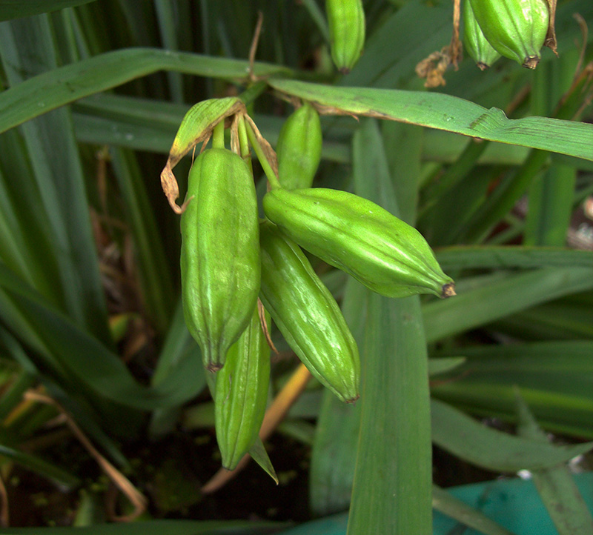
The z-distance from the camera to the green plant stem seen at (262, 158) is 0.188 m.
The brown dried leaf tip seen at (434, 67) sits 0.242 m from the camera.
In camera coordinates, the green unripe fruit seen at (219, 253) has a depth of 0.159 m.
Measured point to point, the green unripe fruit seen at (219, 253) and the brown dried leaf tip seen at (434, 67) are 0.130 m apart.
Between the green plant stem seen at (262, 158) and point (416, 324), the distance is 0.076 m.
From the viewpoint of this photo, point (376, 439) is 0.199 m away.
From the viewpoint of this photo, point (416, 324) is 0.216 m away.
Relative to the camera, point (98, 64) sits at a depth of 0.210 m.
